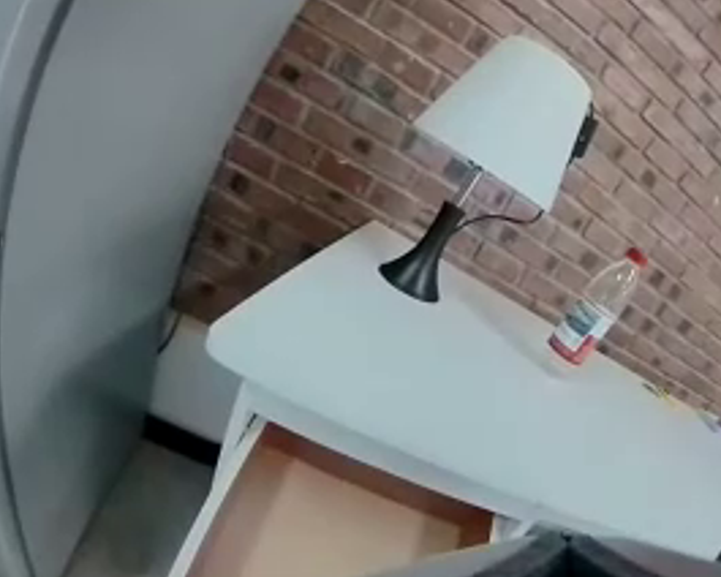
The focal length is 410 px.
Could you estimate how far the spot at pixel (x=322, y=529) is from the camera? -> 48.0 centimetres
How much farther into the scene does the spot at pixel (x=689, y=314) lie than the spot at pixel (x=276, y=349)? -> 49.7 centimetres
How far apart are the spot at pixel (x=276, y=349) and the spot at pixel (x=545, y=183) in real space, point to point? -> 37.0 centimetres
I'd like to know which is nearer the camera: the spot at pixel (x=708, y=278) or the spot at pixel (x=379, y=284). -> The spot at pixel (x=379, y=284)
Estimate depth: the spot at pixel (x=545, y=183). -> 48.3 centimetres
